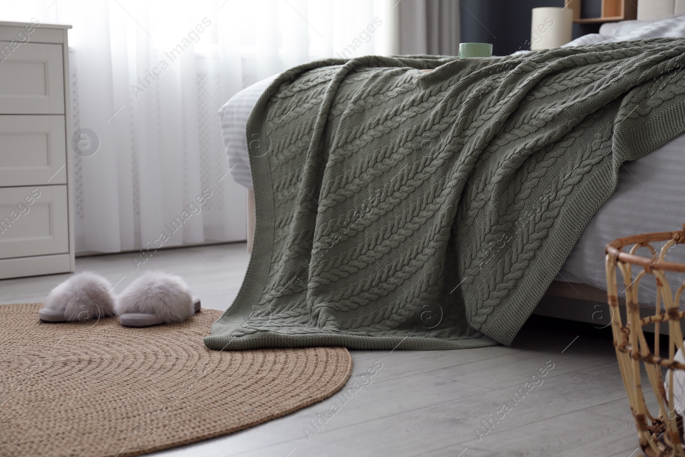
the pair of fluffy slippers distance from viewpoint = 3.14 m
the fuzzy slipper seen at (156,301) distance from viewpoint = 3.11 m
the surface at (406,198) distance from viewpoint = 3.01 m
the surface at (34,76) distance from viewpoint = 3.69 m
